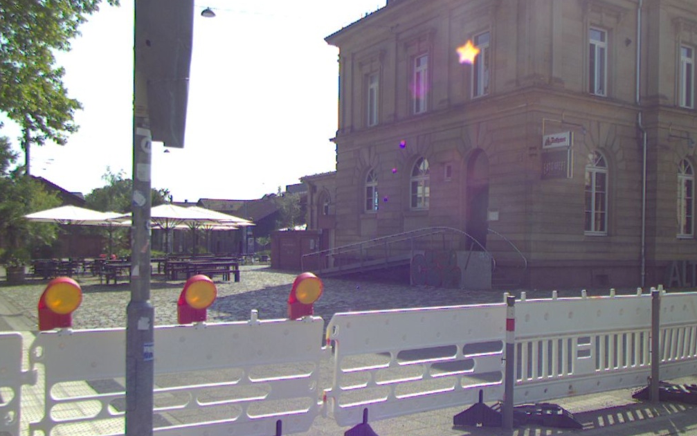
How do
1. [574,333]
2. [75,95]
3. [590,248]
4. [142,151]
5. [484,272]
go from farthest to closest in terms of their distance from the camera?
[75,95]
[590,248]
[484,272]
[574,333]
[142,151]

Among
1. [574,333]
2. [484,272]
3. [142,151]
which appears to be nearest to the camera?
[142,151]

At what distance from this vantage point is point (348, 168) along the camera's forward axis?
29923 mm

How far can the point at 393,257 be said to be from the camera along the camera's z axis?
23959 millimetres

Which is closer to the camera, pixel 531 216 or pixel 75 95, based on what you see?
pixel 531 216

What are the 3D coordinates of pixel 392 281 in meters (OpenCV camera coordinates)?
(1.59, 2.14, 23.99)

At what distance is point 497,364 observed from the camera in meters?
8.68

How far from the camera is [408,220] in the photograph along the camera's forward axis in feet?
85.8

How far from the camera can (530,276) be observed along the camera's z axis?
66.7 ft

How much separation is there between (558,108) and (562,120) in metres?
0.41

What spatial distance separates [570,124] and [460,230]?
16.0 ft

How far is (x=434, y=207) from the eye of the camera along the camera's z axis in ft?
80.5

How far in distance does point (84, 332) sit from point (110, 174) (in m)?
73.8

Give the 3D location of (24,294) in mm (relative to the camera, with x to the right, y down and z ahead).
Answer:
(-9887, 2278, 21179)

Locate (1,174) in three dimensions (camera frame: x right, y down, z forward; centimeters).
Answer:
(-2187, -259, 4400)

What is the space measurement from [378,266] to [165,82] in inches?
922

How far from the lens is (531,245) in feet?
67.1

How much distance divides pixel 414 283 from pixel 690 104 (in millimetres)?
11267

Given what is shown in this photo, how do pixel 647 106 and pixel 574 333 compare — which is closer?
pixel 574 333

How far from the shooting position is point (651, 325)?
704 cm

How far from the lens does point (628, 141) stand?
74.2 ft

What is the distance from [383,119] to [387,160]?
1751mm

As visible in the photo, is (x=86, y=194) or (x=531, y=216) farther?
(x=86, y=194)
